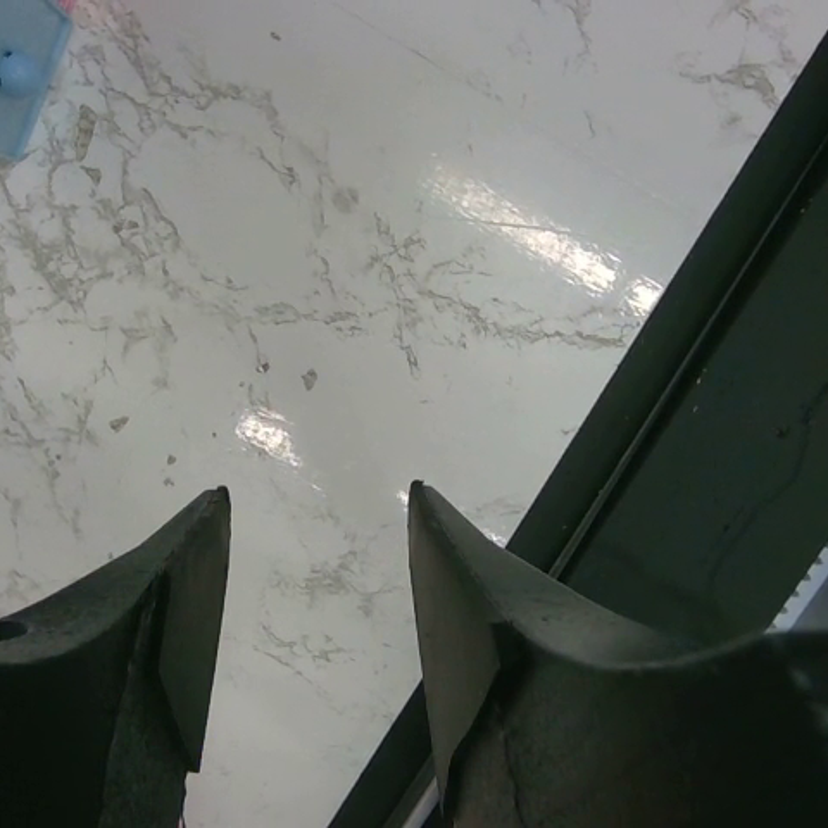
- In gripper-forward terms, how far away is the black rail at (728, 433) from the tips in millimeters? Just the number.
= 141
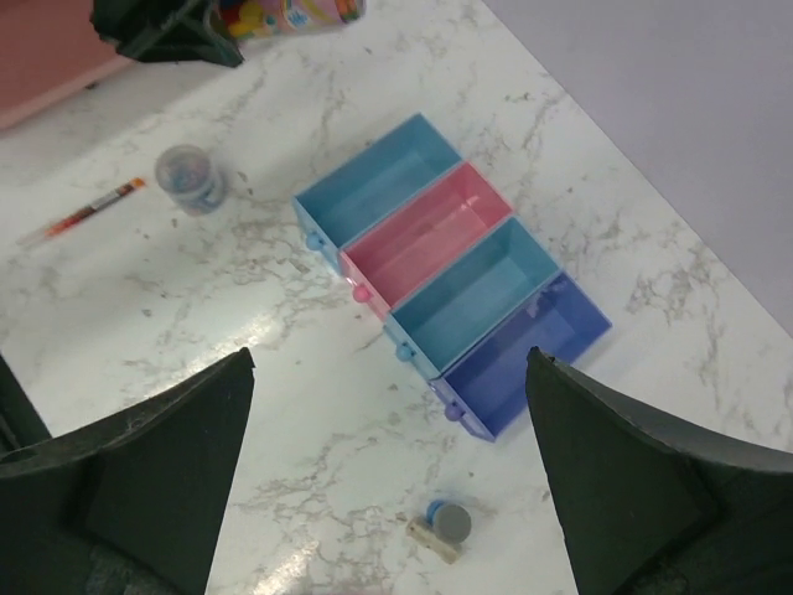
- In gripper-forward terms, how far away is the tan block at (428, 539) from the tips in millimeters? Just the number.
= 44
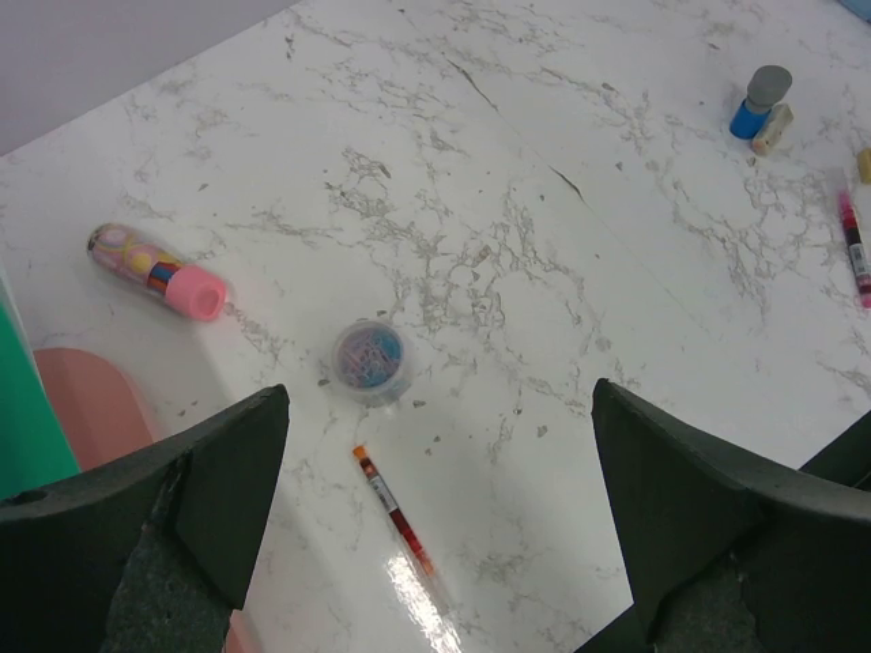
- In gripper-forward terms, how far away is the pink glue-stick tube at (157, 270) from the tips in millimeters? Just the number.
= 254
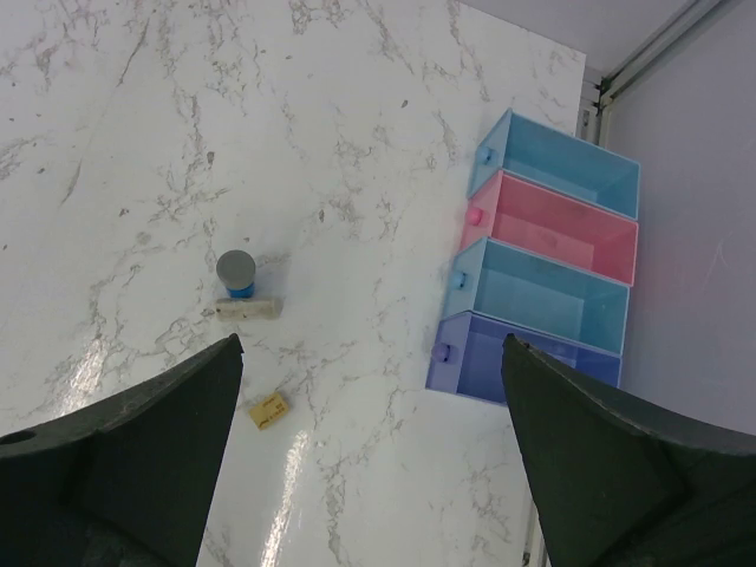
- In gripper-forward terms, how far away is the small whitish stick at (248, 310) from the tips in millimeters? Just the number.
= 185
